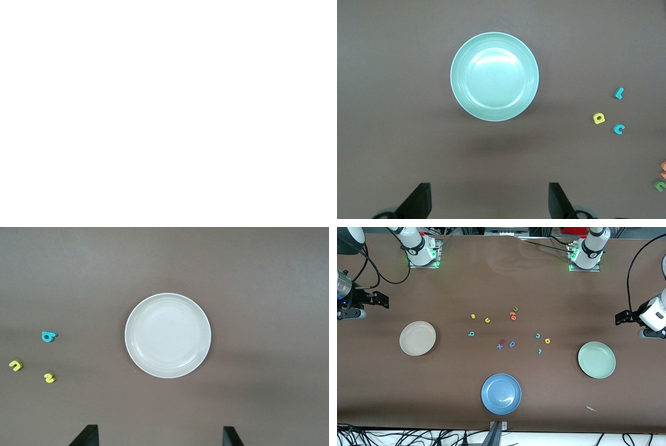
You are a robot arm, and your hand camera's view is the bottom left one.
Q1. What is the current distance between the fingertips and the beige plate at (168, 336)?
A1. 36.0 cm

